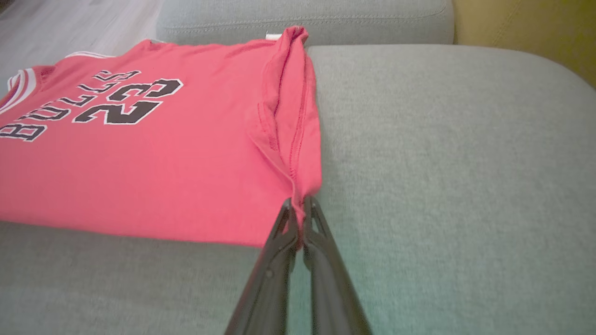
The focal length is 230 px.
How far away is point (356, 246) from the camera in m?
0.162

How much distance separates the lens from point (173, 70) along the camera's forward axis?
0.845ft

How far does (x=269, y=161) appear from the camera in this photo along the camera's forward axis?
17.0 centimetres

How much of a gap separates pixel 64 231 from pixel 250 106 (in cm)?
18.7

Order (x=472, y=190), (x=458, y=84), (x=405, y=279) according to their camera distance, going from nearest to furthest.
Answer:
(x=405, y=279) < (x=472, y=190) < (x=458, y=84)

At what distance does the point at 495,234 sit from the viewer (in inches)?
6.31

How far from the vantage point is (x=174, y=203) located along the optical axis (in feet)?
0.551

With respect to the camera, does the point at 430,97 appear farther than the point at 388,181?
Yes

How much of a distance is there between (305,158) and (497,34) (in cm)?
40.3

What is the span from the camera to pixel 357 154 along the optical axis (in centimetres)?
19.4

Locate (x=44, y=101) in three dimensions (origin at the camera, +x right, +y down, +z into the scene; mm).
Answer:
(-291, -97, 246)

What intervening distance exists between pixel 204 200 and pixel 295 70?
15.6 cm

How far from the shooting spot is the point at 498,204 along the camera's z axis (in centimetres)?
16.9

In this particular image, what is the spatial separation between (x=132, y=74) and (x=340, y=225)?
290 mm

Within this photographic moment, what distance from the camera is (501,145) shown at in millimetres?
193

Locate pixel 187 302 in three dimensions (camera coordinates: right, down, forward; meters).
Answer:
(-0.075, 0.079, 0.154)

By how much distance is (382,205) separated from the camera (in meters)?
0.173

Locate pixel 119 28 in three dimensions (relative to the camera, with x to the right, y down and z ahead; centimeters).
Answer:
(-85.0, -75.1, 104.3)

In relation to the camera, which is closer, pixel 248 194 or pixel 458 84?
pixel 248 194

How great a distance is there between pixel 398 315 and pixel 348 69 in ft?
0.785

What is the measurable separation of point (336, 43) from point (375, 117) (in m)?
0.240

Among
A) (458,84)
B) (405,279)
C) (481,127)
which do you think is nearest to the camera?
(405,279)

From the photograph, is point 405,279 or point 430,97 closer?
point 405,279
